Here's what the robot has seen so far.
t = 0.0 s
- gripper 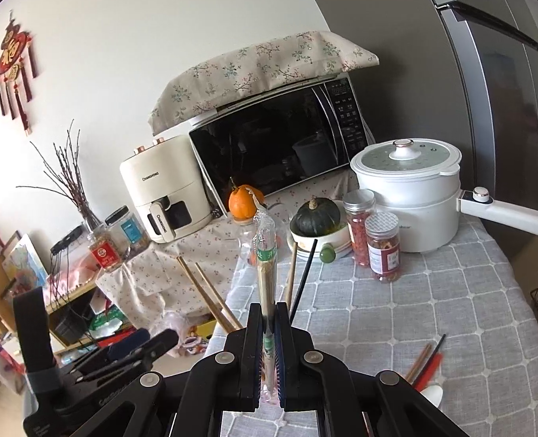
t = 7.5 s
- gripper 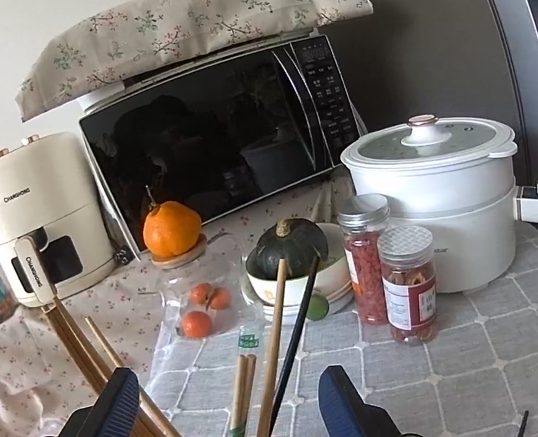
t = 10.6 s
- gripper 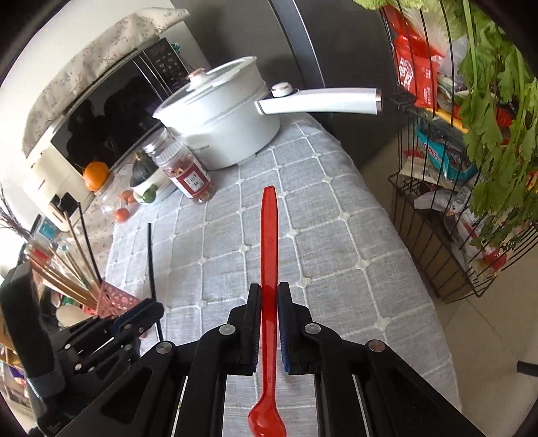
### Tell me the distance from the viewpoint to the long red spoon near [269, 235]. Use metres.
Roughly 0.123 meters.

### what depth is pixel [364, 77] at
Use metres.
Roughly 0.416 meters.

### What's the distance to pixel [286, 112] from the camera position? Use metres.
Roughly 0.305 meters.

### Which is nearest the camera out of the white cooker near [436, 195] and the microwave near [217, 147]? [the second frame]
The white cooker.

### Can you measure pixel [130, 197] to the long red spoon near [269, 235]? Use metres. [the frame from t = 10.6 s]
Roughly 0.563 meters.

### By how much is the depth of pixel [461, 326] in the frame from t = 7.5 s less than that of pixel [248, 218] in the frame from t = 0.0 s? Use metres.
0.180 meters.

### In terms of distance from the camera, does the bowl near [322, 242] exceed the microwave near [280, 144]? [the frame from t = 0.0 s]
No.

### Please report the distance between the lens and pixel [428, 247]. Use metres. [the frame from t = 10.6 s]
Roughly 0.331 meters.

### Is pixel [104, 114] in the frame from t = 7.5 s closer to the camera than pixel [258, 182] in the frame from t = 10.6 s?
No.

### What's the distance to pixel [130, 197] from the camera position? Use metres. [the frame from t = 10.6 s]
Roughly 0.496 meters.

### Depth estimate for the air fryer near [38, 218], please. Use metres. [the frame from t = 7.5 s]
Roughly 0.539 meters.

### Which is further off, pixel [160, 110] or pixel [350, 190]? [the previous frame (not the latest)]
Pixel [350, 190].

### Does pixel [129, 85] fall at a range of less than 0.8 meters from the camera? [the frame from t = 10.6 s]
Yes.

